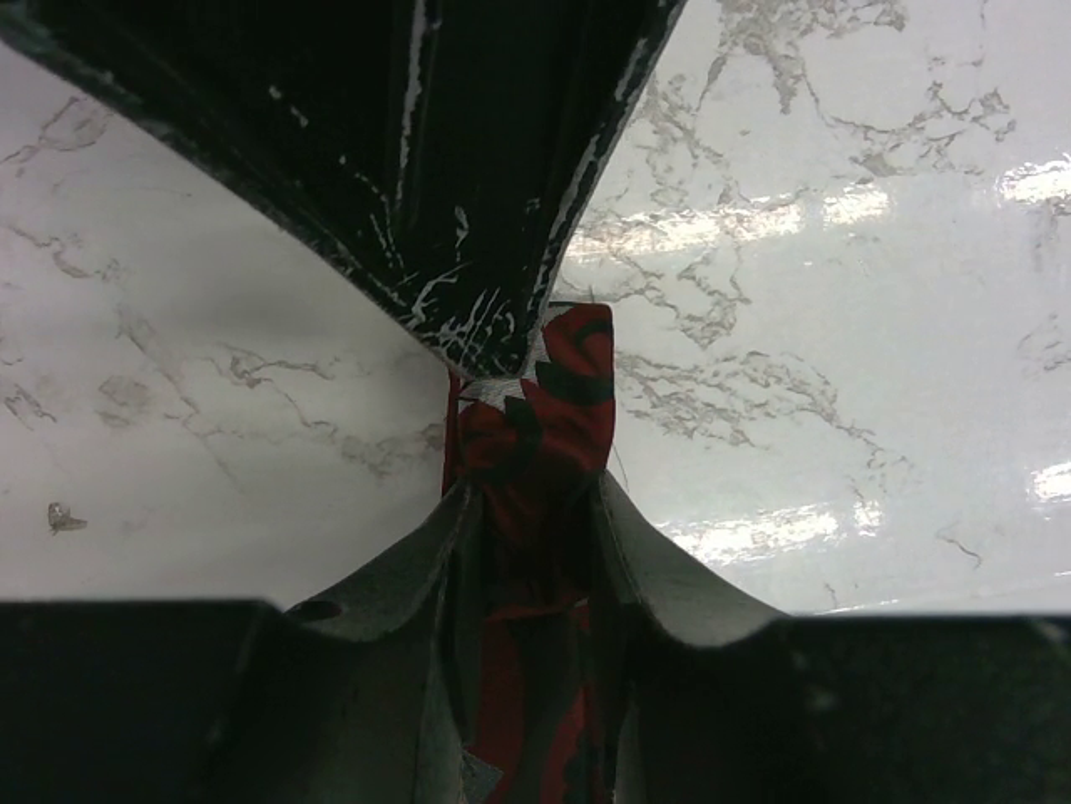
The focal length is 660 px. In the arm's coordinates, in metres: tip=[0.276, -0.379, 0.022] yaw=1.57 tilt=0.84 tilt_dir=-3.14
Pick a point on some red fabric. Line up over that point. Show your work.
Red fabric: at (529, 439)
Where the gripper would land: (537, 486)
Offset right in the image ≈ -0.002 m
Offset up in the image ≈ 0.013 m
Image right, in the arm's axes = (cos(yaw), sin(yaw)) = (cos(1.57), sin(1.57)) = (0.001, 1.000)
Image up, in the arm's axes = (-sin(yaw), cos(yaw)) = (-1.000, 0.001)
Move = offset right × image right + offset up × image up = -0.002 × (0.001, 1.000) + 0.013 × (-1.000, 0.001) = (-0.013, -0.002) m
Target = tip + move = (0.276, -0.379) + (-0.013, -0.002) = (0.263, -0.381) m
Distance to move = √((-0.013)² + (-0.002)²) = 0.013 m
Lined up before the move (within 0.02 m)? 0.013 < 0.02, so yes
